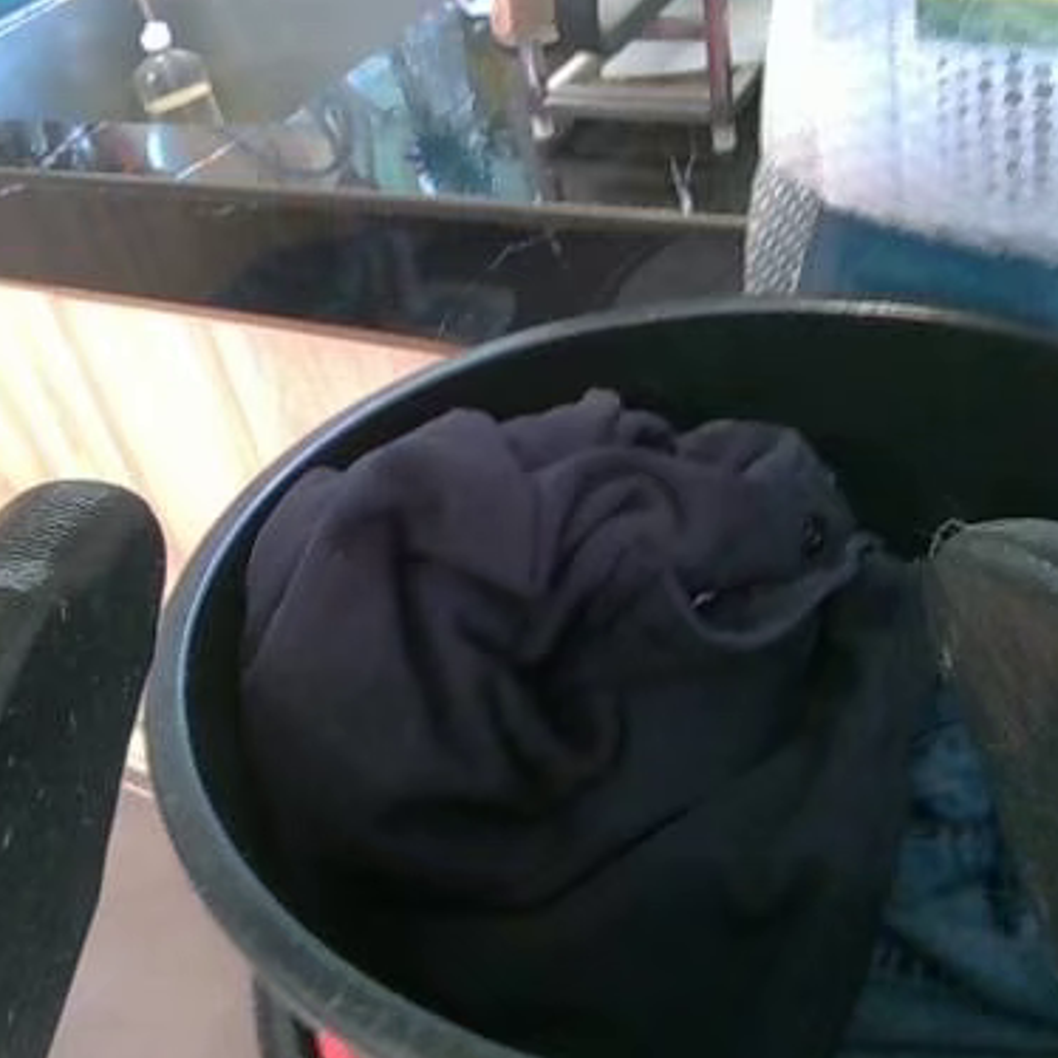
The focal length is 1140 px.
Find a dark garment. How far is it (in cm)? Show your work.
Location: (592, 674)
Endpoints: (248, 662), (906, 793)
Apparent span = √((906 - 248)² + (793 - 662)²) = 671 px
Physical span ≈ 17.3 cm
Distance from the camera = focal length · physical span / apparent span = 1140 · 17.3 / 671 = 29.4 cm
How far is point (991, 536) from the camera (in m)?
0.093
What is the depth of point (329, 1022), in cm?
18.7
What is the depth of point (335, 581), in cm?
28.5
